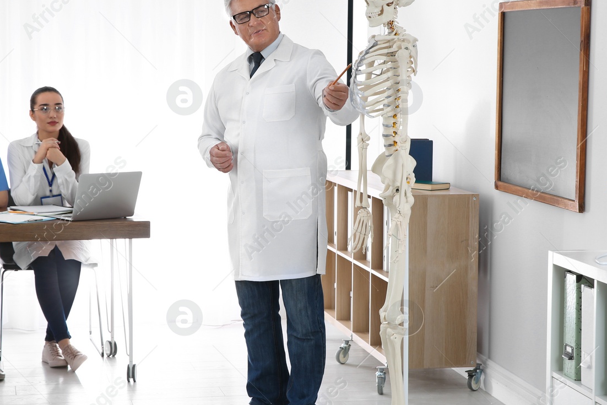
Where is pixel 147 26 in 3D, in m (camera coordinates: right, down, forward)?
(-0.89, -1.00, 4.79)

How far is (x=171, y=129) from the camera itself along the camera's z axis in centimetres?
484

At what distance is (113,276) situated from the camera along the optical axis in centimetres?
423

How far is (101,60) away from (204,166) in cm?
83

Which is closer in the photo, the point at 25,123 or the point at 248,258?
the point at 248,258

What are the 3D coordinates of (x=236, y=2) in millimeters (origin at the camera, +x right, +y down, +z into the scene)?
(-231, -689, 2913)

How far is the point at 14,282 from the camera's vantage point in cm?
479

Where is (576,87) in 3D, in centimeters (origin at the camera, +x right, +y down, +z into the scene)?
(94, -39, 291)

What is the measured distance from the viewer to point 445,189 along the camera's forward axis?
3.67 metres

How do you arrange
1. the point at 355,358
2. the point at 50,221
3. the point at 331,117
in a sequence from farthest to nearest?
the point at 355,358 → the point at 50,221 → the point at 331,117

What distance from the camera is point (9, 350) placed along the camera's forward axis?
427 centimetres

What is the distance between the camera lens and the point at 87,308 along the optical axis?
4859mm

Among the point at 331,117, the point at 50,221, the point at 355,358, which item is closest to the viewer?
the point at 331,117

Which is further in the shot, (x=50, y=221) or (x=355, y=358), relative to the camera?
(x=355, y=358)

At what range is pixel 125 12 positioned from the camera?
15.6 feet

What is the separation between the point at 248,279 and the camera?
2957 millimetres

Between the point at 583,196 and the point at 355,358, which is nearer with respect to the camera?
the point at 583,196

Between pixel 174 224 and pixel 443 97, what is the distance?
5.77ft

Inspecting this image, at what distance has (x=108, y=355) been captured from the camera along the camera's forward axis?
13.6ft

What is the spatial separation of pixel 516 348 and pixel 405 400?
1.00 m

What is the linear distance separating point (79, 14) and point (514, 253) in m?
2.78

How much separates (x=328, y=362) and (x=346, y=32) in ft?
6.87

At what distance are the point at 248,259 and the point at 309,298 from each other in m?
0.25
